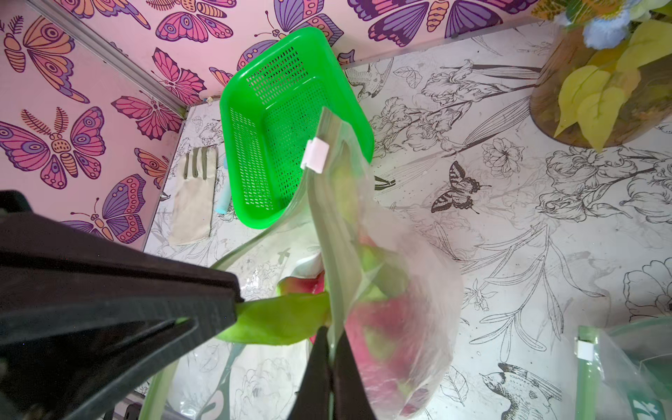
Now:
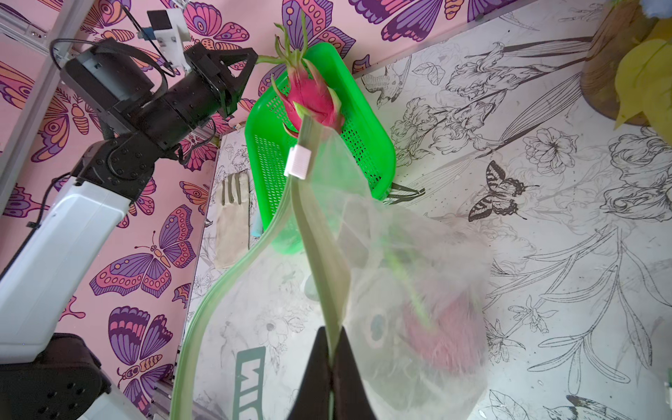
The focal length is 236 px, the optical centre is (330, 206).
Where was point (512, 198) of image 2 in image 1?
[469, 195]
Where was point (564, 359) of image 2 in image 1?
[498, 333]
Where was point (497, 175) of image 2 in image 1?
[458, 174]
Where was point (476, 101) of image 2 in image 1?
[446, 107]
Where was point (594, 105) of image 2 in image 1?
[538, 124]
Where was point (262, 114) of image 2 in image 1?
[240, 90]
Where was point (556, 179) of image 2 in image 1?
[505, 181]
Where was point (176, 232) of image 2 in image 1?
[124, 203]
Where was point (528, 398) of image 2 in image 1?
[468, 367]
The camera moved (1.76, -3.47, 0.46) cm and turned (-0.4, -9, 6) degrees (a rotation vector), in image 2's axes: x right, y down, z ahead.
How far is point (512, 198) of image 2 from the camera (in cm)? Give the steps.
Same point in image 1: (469, 195)
Lens distortion: small
With the camera's turn undone = (469, 195) rotated by (0.4, 9, -6) degrees = (522, 174)
Shift in y = 174 - 198 = -24 px
Pixels from centre = 174 - 206 = -32 px
Depth = (focal length · move down - pixels from centre · move ahead) / shift = (236 · (-3.47) - (-32) · 0.46) / (-24) = (-818.92 - (-14.72)) / (-24) = -804.2 / (-24) = 33.5 cm
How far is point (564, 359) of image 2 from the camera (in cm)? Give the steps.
Same point in image 1: (498, 333)
Lens distortion: small, but non-square pixels can throw off triangulation
Estimated depth ≈ 26.6 cm
